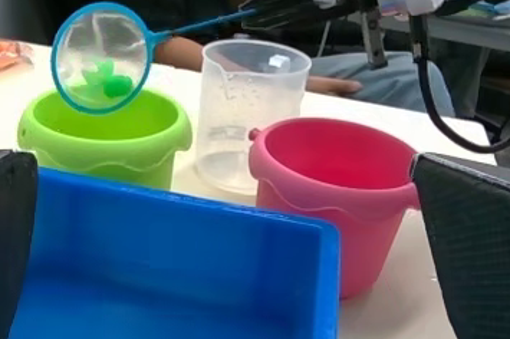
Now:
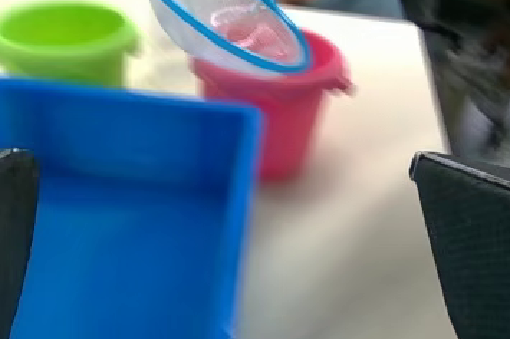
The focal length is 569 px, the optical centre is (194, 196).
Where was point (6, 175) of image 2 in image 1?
on the gripper
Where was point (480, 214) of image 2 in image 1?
on the gripper
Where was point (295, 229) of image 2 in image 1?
out of view
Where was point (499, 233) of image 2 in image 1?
on the gripper
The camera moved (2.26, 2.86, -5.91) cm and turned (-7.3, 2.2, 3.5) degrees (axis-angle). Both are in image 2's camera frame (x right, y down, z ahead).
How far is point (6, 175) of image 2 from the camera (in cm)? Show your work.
Match in image 1: it moves with the camera, so can't triangulate
Depth ≈ 7.8 cm
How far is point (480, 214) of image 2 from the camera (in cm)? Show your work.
Match in image 1: it moves with the camera, so can't triangulate
Depth ≈ 7.9 cm
